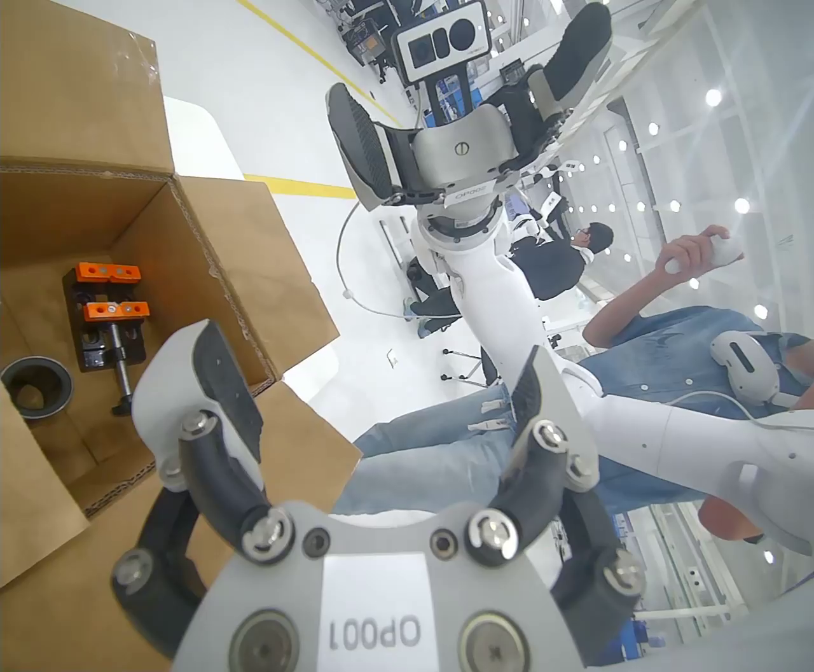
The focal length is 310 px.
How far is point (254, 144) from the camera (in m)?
1.659
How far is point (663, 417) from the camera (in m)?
0.376
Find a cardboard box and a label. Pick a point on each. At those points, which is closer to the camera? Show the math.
Cardboard box: pixel (89, 185), depth ≈ 24.1 cm
Label: pixel (377, 619), depth ≈ 5.2 cm
Depths: 5.2 < 24.1
Closer to the camera: label
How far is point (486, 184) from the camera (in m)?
0.200
